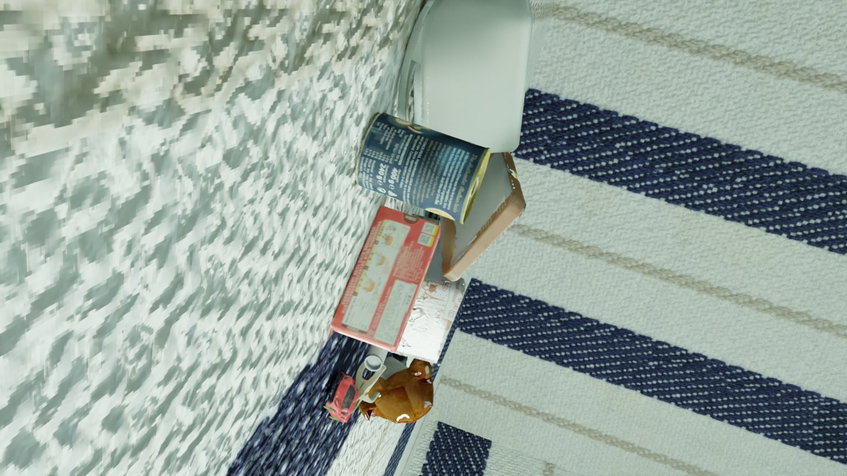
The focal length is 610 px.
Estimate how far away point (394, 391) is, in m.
0.971
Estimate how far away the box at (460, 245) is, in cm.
79.3
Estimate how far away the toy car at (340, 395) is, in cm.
77.3
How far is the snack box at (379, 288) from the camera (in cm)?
68.0
